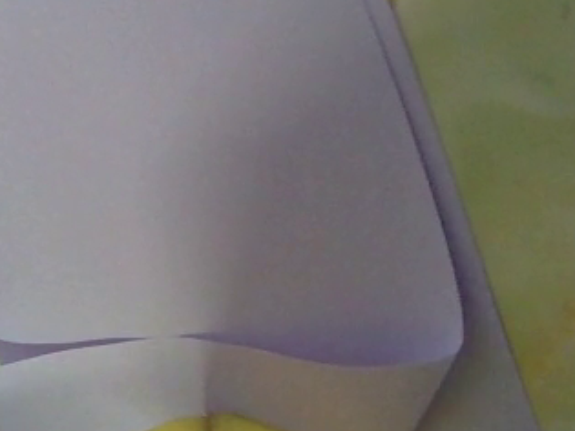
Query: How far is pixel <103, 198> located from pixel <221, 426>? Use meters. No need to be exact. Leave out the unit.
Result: 0.03
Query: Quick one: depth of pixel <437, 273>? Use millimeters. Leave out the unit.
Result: 64
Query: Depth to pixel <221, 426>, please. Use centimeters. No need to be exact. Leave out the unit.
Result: 9
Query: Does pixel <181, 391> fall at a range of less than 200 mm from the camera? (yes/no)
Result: Yes
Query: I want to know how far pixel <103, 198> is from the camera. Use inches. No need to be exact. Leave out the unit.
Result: 4
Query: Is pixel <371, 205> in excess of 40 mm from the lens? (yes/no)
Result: Yes
